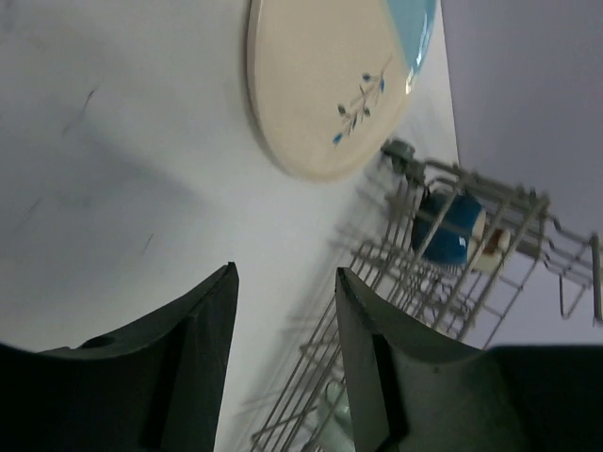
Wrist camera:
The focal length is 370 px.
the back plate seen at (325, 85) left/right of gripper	Right.
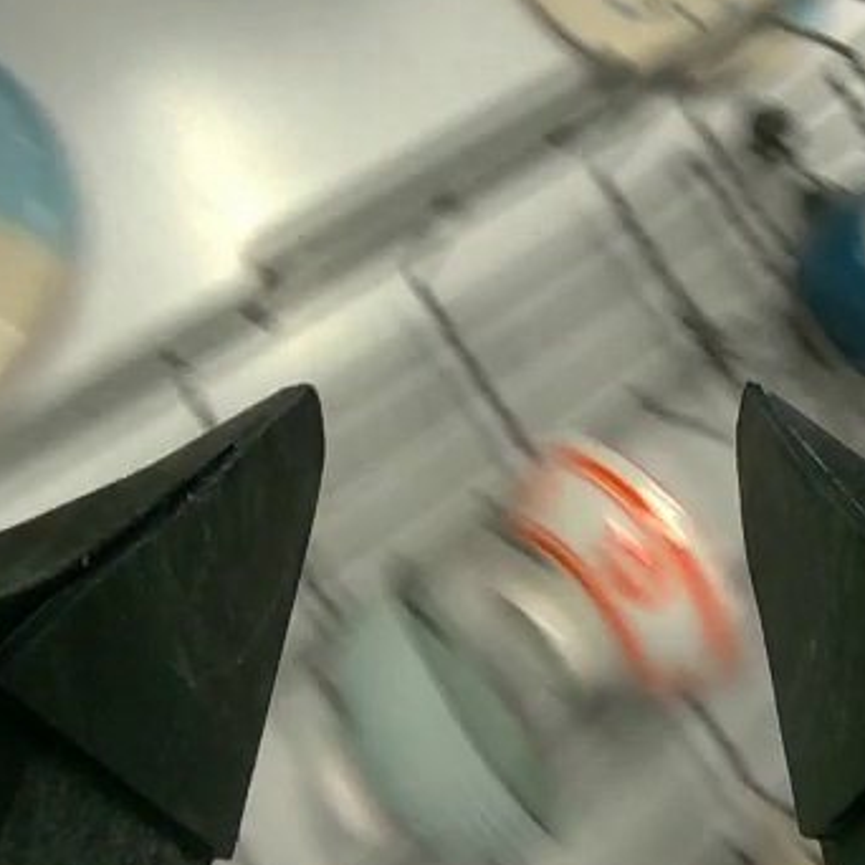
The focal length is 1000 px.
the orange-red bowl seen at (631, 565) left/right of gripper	Right.
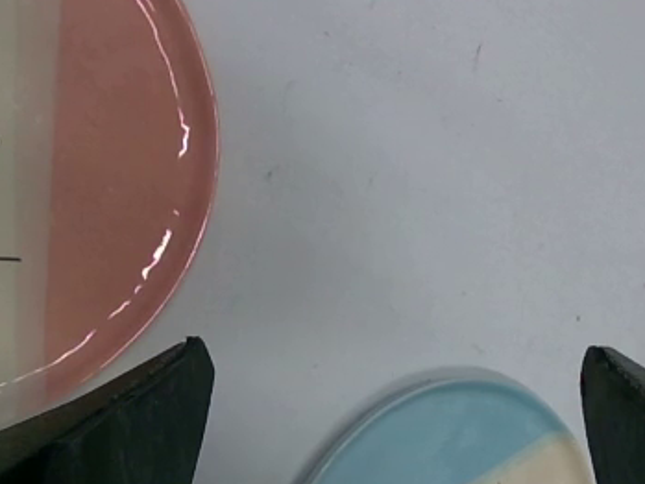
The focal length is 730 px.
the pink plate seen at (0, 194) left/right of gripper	Left.
